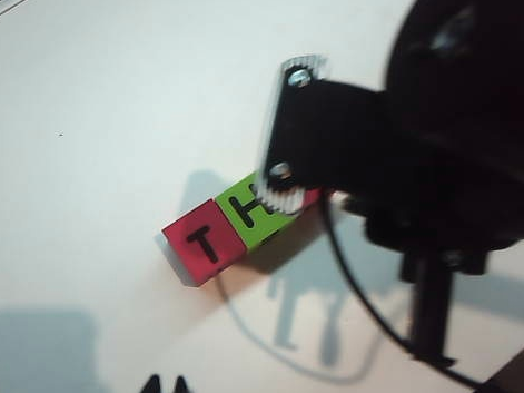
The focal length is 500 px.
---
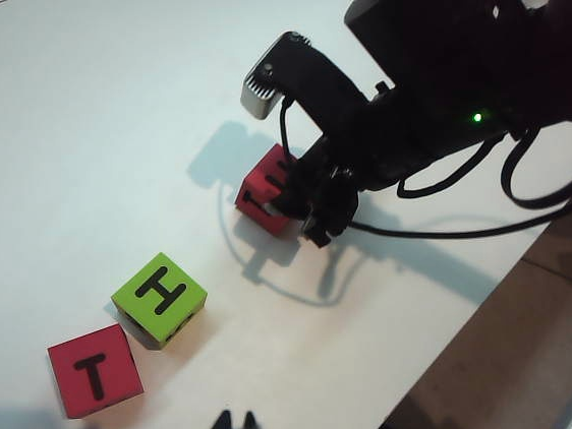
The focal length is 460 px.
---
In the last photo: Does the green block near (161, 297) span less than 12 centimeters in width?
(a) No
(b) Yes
b
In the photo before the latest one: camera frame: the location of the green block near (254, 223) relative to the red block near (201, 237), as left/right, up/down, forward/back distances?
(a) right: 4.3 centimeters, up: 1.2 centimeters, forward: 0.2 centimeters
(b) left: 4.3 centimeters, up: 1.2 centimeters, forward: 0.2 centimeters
a
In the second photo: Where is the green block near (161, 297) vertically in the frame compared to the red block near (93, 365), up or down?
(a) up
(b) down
a
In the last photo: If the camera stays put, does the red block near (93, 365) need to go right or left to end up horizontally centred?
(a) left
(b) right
b
